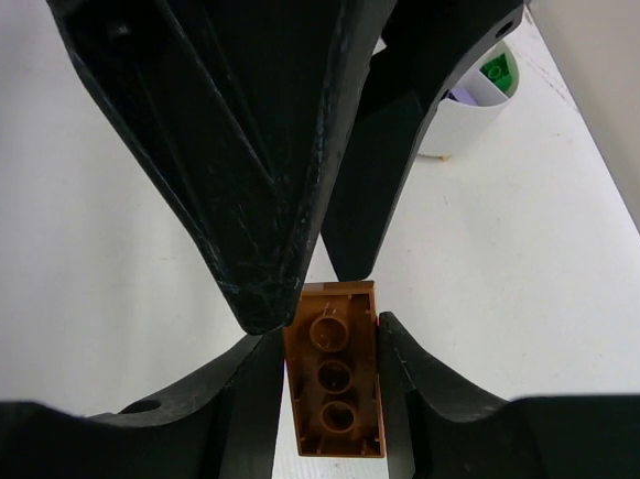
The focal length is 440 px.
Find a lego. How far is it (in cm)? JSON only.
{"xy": [329, 338], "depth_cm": 13.9}
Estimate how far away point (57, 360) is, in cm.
29.3
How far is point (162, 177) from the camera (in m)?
0.10
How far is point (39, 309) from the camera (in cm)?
30.2
